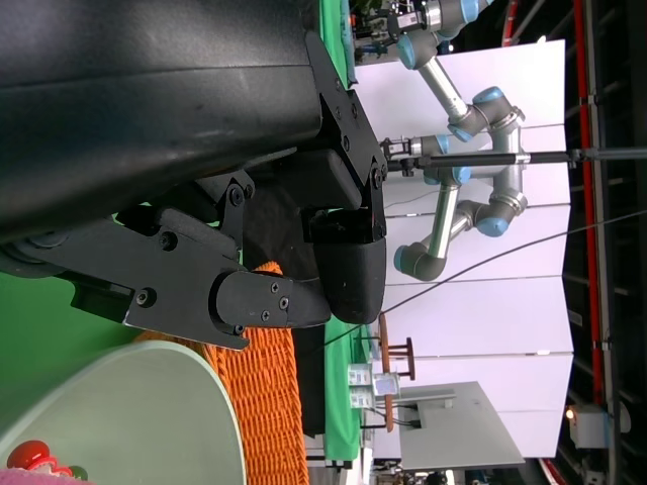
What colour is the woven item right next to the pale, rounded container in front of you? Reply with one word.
Orange
Give me the depth of pixel column 535, row 94. In feet, please. Tell me briefly.
Around 6.6ft.
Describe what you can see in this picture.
A black gripper is over a green surface with a pale bowl-like container and an orange woven item, while grey and blue robot arms stand in front of white panels in the background.
Estimate the distance that separates pixel column 576, row 372 and pixel column 495, row 33. In feet, please. Tell me briefly.
Straight line: 14.9ft.
Depth reading at the basket at column 264, row 425, in feet? Tell me briefly.
1.4ft, roughly.
From the camera, how far is pixel column 576, row 372, in feet? Answer in a sentence.
That's 15.7ft.
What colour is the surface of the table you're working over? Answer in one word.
Green
